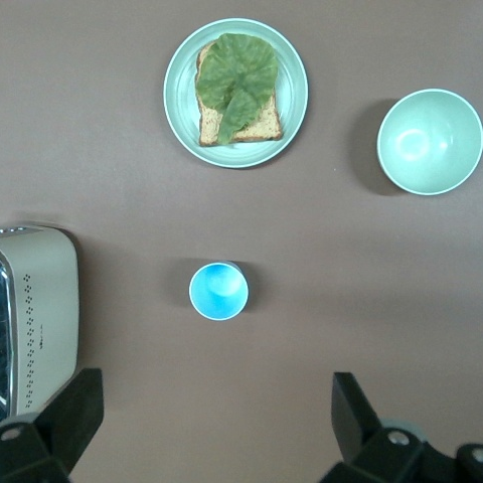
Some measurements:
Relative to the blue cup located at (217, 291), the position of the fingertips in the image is lower.
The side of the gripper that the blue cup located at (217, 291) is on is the left.
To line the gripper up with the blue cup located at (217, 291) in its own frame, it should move 3 cm left and 4 cm down.
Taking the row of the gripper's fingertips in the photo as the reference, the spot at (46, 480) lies below it.
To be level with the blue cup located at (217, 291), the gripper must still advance 43 cm.
